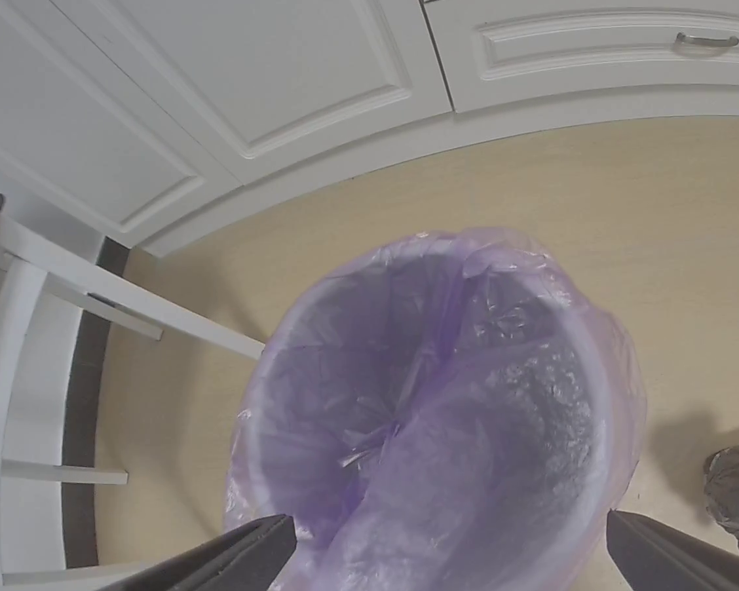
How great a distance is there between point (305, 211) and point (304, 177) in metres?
0.066

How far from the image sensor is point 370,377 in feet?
0.899

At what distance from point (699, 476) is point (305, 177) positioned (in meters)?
0.771

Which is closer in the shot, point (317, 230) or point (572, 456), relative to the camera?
point (572, 456)

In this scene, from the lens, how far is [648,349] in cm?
31.7

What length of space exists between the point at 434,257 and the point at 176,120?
528 millimetres

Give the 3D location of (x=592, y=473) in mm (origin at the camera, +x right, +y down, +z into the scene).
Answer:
(105, 84, 124)

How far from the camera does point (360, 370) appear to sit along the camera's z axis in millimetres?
270

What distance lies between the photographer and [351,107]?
509mm

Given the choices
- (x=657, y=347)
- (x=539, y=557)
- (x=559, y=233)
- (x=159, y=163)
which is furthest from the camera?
(x=159, y=163)

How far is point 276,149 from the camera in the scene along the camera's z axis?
1.888ft

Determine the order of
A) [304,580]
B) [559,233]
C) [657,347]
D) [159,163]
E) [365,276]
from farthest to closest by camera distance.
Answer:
[159,163] → [559,233] → [657,347] → [365,276] → [304,580]

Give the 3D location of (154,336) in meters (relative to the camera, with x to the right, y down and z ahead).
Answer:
(-0.489, 0.076, 0.722)

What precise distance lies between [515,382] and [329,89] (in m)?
0.492

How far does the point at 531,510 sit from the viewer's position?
12.8 centimetres

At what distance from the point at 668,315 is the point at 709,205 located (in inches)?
8.23

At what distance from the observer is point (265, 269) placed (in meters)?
0.656

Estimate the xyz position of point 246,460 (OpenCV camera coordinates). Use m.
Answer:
(-0.085, 0.103, 0.205)

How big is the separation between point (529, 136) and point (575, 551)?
60.3 cm

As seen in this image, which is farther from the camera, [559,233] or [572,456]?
[559,233]

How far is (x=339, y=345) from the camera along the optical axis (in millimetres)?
259

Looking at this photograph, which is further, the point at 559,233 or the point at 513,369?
the point at 559,233

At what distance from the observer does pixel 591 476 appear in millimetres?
124
